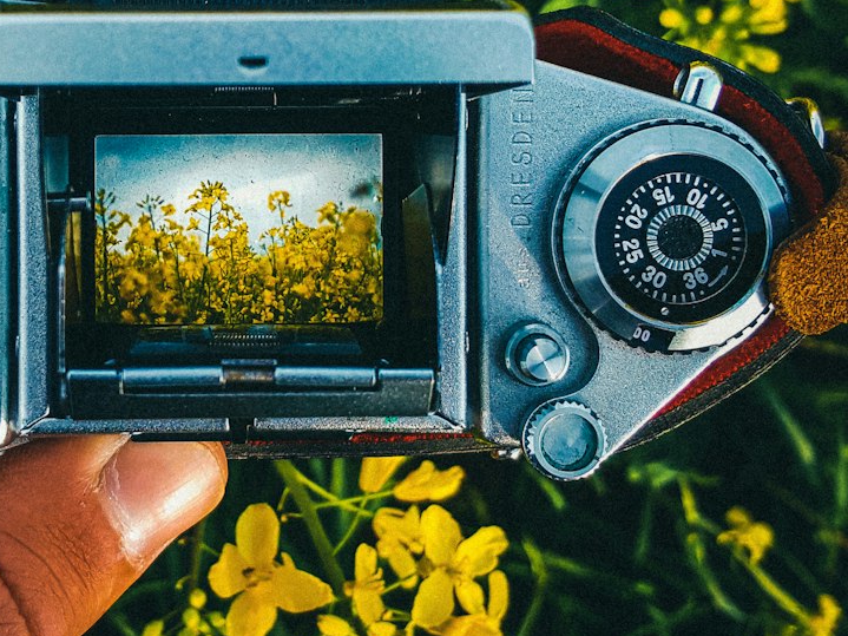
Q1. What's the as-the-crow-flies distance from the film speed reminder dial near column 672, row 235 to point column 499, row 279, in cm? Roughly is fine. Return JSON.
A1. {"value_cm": 2}

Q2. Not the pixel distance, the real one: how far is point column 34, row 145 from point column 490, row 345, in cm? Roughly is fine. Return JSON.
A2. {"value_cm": 6}

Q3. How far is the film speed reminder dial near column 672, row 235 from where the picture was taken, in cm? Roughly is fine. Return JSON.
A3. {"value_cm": 17}

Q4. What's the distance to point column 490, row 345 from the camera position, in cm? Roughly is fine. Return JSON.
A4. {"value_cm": 18}

